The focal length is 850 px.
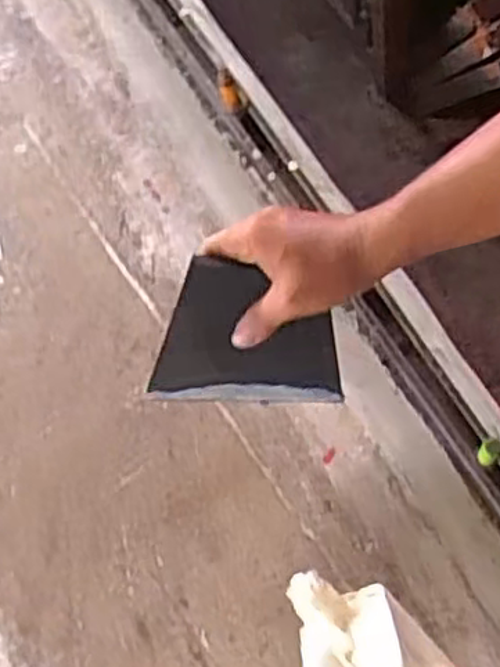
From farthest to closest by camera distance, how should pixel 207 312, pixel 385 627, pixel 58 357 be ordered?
pixel 58 357 > pixel 207 312 > pixel 385 627

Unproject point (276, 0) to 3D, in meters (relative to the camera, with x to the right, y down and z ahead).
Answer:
(0.059, -0.644, 1.713)

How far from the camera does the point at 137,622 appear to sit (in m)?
0.68

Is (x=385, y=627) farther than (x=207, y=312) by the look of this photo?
No

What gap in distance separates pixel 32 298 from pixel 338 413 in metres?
0.28

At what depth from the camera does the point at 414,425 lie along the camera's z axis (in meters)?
0.69

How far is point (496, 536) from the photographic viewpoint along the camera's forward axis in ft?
2.13

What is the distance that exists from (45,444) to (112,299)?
133 millimetres

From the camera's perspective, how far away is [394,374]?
0.70m

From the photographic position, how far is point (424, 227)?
55.3 cm

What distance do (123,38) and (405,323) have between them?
38.1cm

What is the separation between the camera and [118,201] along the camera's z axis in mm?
785

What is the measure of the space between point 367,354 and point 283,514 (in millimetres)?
150

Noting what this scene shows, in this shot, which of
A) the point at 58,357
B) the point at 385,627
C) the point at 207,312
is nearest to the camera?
the point at 385,627

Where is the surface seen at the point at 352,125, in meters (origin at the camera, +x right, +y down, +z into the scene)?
(0.194, -0.384, 1.597)

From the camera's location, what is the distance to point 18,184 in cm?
80.9

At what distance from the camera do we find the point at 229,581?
2.224 ft

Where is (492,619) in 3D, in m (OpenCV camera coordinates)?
(0.188, 0.223, 0.632)

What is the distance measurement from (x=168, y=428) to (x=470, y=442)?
0.814 feet

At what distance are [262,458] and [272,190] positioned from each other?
226 millimetres

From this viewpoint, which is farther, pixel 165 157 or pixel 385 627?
pixel 165 157

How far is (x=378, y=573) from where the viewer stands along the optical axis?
0.66 metres
